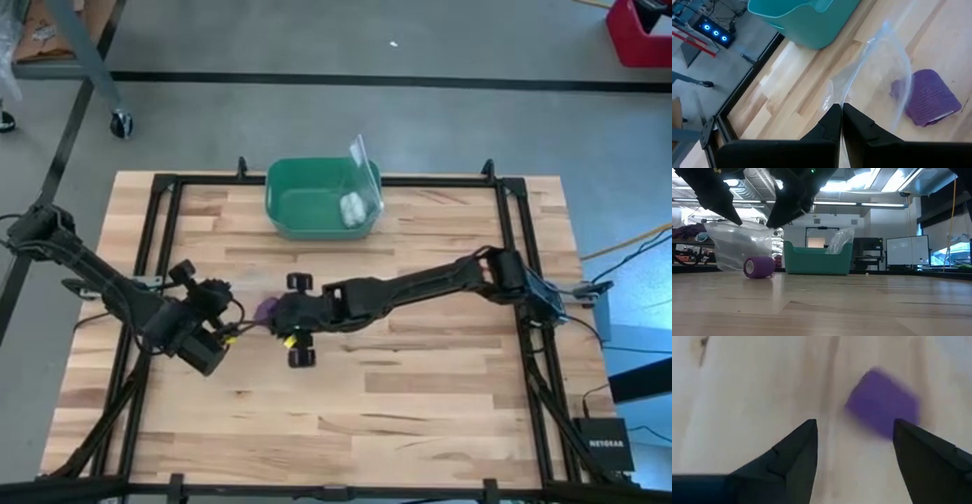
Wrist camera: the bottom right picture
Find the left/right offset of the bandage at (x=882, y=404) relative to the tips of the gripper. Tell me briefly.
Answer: It comes to 3.0 centimetres right.
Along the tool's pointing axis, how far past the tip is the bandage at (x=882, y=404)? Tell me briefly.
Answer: Roughly 8.5 centimetres ahead of the tips.
